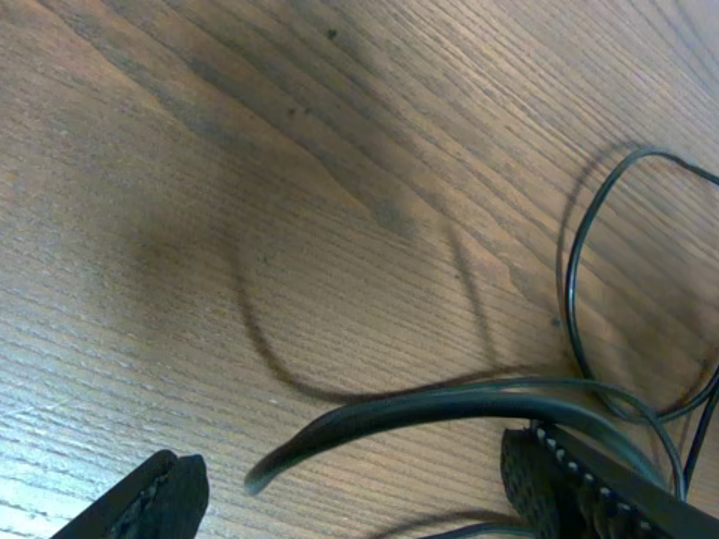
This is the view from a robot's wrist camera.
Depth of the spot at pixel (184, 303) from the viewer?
approx. 17.1 cm

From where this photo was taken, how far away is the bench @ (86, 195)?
approx. 15.7 cm

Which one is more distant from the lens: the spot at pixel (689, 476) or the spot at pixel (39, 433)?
the spot at pixel (689, 476)

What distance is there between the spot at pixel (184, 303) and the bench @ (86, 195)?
approx. 4.8 cm

